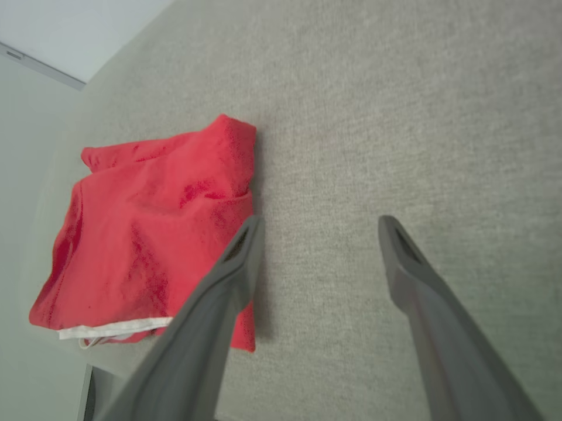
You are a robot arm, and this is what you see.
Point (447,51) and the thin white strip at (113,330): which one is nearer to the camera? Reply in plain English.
Of point (447,51) and the thin white strip at (113,330), the shallower in depth is point (447,51).
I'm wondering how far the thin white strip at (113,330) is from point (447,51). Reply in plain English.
The actual distance between point (447,51) and the thin white strip at (113,330) is close to 10.9 in.
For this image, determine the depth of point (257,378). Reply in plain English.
The z-distance from the camera to point (257,378) is 6.9 in.
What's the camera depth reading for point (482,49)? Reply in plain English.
From where the picture was taken, point (482,49) is about 4.8 in away.
